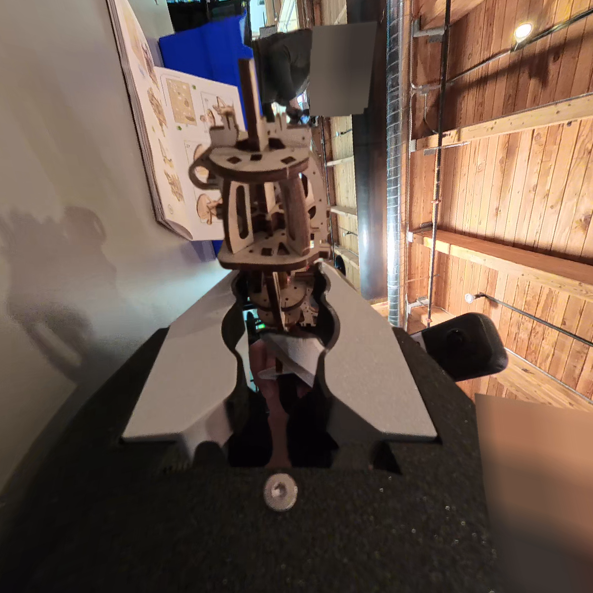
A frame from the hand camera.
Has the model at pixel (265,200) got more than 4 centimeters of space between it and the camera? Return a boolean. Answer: True
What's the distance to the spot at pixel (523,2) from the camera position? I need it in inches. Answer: 101.3 inches.
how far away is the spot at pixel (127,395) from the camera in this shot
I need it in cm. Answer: 6.9 centimeters.
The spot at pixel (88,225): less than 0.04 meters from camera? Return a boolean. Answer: False
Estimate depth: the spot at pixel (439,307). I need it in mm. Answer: 4584 millimeters.
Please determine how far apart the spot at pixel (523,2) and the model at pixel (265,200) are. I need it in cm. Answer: 407.8 centimeters.
